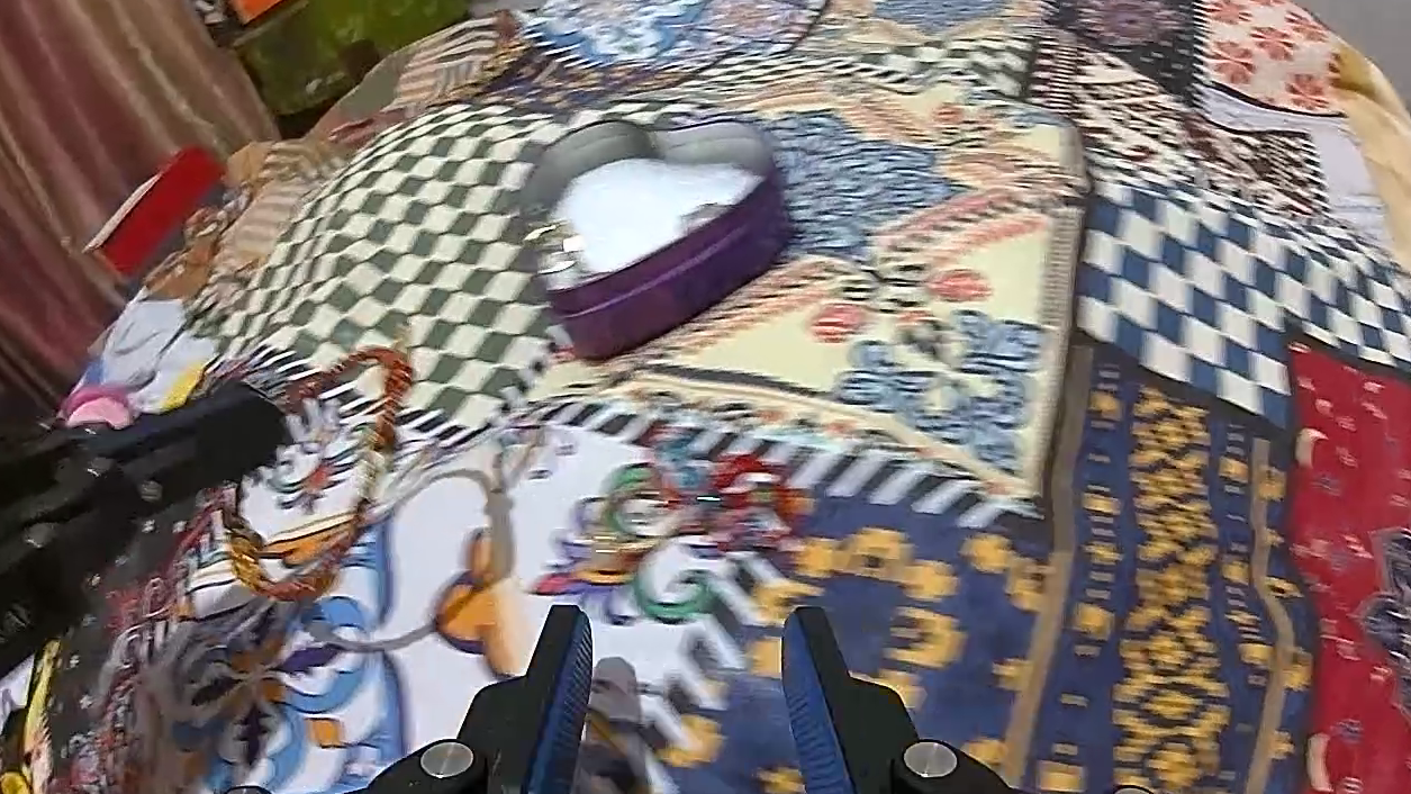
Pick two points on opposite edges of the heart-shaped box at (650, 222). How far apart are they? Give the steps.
Physical size ≈ 8.8 cm
Edges: (534, 263), (778, 178)
Apparent size = √((778 − 534)² + (263 − 178)²) = 258 px
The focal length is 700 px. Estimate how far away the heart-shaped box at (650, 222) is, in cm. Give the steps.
Depth = focal length × physical size / apparent size = 700 × 8.8 / 258 = 23.9 cm
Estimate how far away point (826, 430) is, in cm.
16.4
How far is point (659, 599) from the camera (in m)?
0.149
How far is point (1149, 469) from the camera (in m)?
0.160
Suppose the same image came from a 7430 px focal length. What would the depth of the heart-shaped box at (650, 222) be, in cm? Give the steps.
Depth = focal length × physical size / apparent size = 7430 × 8.8 / 258 = 253.4 cm
